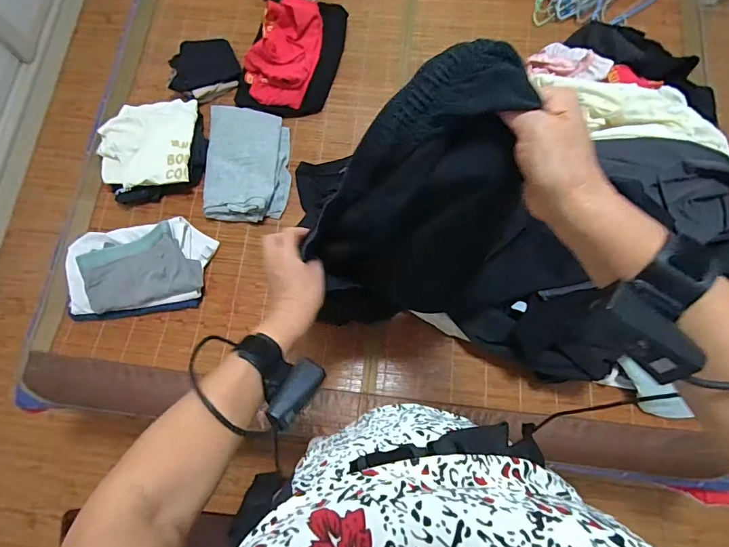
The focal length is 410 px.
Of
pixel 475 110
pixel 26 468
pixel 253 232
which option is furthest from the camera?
pixel 26 468

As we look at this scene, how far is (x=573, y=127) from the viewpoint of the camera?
28.6 centimetres

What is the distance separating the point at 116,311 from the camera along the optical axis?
890 millimetres

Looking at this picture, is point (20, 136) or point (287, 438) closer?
point (287, 438)

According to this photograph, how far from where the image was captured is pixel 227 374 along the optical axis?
0.388m

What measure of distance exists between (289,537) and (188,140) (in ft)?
3.102

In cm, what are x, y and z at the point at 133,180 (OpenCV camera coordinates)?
(-51.7, -20.8, 91.1)

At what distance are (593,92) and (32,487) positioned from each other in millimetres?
1855

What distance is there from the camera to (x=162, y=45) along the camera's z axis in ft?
3.632

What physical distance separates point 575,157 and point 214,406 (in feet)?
1.151

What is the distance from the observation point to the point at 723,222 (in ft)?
2.208

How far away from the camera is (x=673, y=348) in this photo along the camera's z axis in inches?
10.13

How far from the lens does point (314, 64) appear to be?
3.326 ft

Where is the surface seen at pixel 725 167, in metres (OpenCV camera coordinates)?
(0.561, -0.165, 0.660)

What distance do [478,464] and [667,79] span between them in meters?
0.994

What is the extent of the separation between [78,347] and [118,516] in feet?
2.413

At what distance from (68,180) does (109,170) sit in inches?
31.42

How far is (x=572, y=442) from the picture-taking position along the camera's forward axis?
843 mm

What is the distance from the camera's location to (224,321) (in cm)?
89.7

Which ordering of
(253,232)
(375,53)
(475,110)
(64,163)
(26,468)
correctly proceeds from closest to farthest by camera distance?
(475,110) → (253,232) → (375,53) → (26,468) → (64,163)

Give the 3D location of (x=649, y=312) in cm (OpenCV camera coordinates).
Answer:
(17.7, 2.5, 26.3)

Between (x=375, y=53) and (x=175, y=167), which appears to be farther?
(x=375, y=53)

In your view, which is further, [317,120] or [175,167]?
[317,120]
